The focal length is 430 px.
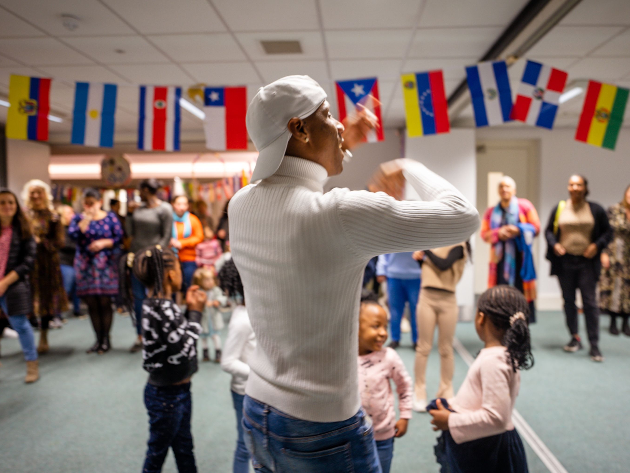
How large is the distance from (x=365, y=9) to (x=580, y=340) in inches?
140

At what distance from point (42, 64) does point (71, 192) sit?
432 centimetres

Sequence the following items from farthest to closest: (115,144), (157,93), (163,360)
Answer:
(115,144)
(157,93)
(163,360)

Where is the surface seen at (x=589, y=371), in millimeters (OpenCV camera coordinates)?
(2262, 1109, 3413)

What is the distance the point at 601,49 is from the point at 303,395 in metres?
4.26

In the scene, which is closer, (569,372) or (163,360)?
(163,360)

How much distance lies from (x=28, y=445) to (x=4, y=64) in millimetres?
3734

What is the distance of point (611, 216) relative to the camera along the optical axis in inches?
176

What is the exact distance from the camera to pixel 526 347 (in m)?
1.35

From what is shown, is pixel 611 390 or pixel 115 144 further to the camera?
pixel 115 144

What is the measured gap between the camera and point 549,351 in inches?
155

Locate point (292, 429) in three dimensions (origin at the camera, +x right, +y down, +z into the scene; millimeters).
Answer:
(-43, 380, 847)

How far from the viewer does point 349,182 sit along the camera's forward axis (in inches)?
295

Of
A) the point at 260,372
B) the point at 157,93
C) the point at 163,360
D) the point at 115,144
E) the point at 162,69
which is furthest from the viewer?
the point at 115,144

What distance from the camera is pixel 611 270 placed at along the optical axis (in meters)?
4.63

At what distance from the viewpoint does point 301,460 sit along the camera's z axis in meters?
0.84

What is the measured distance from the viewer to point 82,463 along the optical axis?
2285 millimetres

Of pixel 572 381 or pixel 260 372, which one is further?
pixel 572 381

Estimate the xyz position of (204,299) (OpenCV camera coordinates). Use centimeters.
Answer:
(-50, 29, 199)

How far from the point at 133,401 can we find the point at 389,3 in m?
3.31

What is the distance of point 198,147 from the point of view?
25.9ft

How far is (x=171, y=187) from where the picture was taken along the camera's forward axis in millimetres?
8140

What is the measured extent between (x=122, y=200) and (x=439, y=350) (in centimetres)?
722
